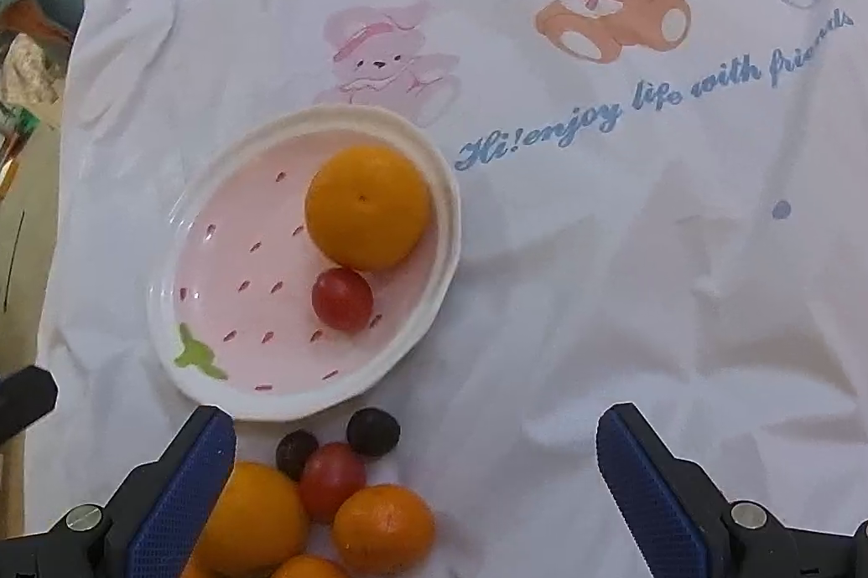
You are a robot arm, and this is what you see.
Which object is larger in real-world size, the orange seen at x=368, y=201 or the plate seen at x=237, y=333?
The plate
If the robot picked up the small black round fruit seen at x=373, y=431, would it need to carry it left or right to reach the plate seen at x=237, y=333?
Left
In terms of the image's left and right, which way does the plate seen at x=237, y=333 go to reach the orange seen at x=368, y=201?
Right
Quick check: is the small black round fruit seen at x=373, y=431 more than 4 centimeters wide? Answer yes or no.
No
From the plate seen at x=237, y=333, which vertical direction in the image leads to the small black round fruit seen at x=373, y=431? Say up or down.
Down
